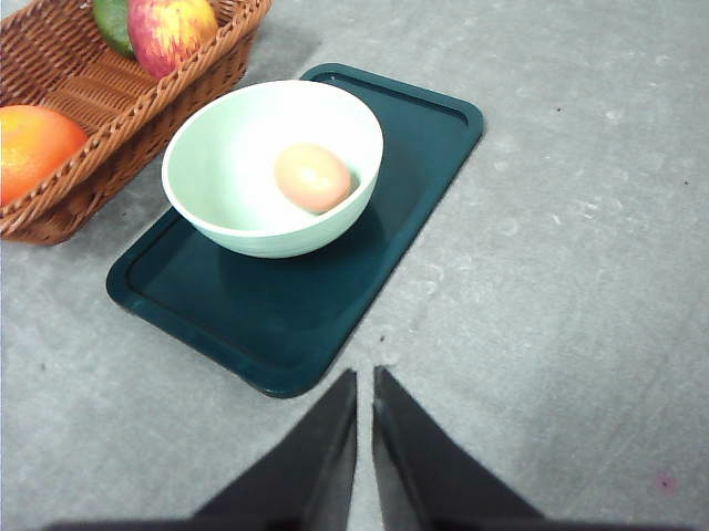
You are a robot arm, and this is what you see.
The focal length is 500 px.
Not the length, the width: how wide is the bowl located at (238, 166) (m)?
0.130
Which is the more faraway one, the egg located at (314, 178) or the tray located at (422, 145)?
tray
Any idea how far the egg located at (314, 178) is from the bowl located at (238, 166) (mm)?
68
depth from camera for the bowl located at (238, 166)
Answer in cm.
35.0
